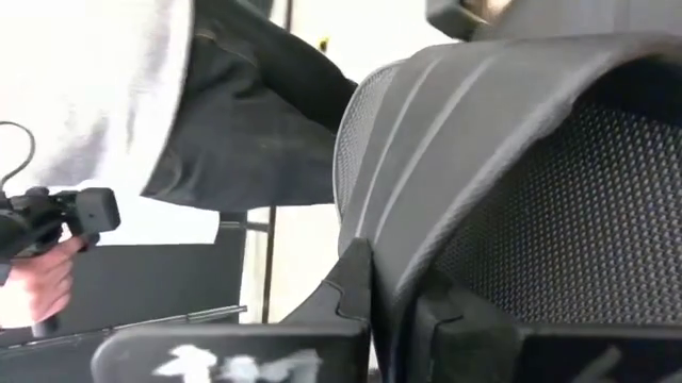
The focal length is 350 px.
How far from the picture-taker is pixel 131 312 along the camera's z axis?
71.93 inches

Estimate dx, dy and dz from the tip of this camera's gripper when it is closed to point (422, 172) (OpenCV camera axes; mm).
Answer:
(9, -24, -25)

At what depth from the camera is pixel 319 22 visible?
1.925m

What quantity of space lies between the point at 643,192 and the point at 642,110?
0.088ft

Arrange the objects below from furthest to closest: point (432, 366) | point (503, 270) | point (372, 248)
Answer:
1. point (503, 270)
2. point (372, 248)
3. point (432, 366)

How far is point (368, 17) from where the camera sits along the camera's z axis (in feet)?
5.298

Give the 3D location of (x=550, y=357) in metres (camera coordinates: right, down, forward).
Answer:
(0.022, 0.017, 0.036)

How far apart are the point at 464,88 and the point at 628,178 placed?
7.7 cm

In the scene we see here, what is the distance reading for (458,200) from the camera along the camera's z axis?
0.069 meters

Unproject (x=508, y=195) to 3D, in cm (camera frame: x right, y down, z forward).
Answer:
(6.6, 0.0, 13.6)

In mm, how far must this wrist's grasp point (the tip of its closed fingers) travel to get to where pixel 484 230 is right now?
57

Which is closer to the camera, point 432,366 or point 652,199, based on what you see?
point 432,366

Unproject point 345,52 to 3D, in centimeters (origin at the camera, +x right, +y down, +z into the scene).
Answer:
(2.1, -70.8, 172.9)

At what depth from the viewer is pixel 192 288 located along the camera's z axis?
199.1 cm

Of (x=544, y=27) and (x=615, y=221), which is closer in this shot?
(x=615, y=221)

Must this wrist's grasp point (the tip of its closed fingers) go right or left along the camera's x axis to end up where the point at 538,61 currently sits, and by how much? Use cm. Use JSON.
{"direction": "right", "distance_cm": 2.9}

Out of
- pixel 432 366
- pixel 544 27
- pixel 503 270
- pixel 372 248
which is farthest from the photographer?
pixel 544 27

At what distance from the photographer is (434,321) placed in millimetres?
60

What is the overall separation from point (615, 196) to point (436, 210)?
0.279ft

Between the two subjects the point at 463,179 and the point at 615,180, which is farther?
the point at 615,180

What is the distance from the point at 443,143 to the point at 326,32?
1.987 metres

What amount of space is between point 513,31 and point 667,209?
14.3 centimetres

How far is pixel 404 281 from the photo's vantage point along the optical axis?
2.97 inches

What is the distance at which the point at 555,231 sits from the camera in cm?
12.7

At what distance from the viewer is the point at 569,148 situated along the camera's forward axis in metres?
0.122

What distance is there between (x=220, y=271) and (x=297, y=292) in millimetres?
512

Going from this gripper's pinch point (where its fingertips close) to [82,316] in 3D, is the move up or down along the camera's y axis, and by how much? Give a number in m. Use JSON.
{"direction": "down", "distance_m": 0.591}
